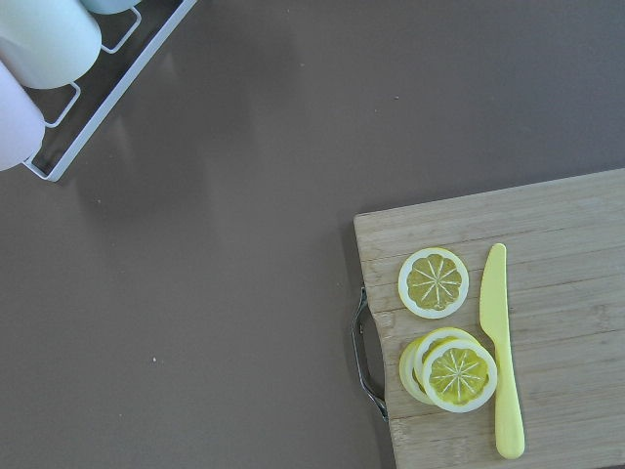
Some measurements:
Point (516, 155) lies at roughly 396 millimeters from the camera.
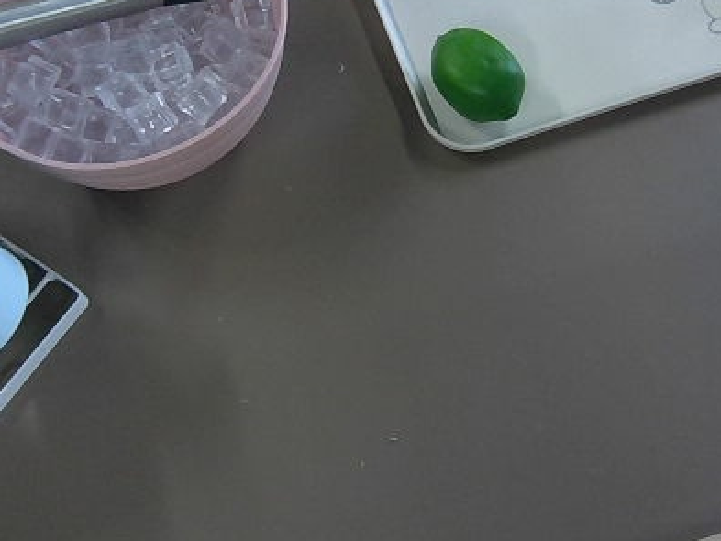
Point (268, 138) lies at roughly 571 millimeters from the camera.
